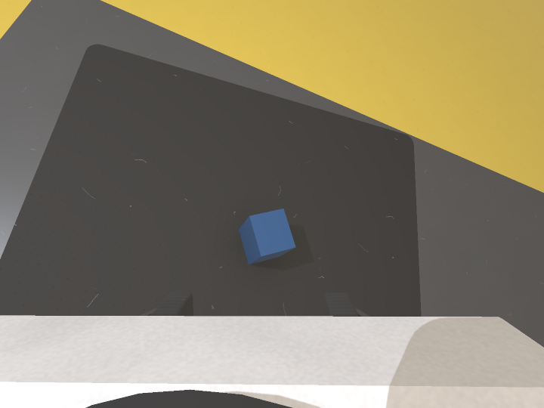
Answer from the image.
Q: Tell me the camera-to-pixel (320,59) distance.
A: about 1.358 m
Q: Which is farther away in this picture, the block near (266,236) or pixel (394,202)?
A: pixel (394,202)
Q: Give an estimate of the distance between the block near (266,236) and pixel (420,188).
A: about 0.255 m
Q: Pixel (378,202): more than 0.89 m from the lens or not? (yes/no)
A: no
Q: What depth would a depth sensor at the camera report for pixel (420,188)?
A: about 0.458 m
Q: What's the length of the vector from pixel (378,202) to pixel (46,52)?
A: about 0.419 m
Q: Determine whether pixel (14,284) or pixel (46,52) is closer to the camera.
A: pixel (14,284)
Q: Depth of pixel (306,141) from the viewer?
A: about 0.427 m
